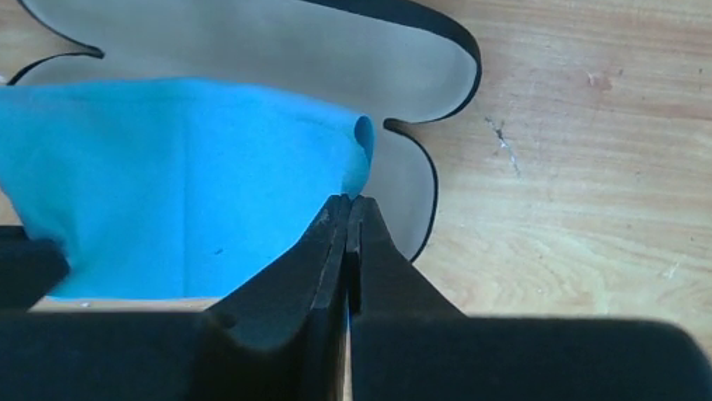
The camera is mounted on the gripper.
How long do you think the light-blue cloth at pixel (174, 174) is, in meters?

Roughly 0.097 meters at its longest.

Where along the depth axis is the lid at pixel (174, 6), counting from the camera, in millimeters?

Roughly 215 millimeters.

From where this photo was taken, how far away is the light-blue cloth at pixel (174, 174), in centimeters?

It's 16.4 centimeters away.

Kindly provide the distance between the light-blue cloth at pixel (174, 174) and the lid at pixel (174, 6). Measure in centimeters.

Around 7.8 centimeters, point to point.

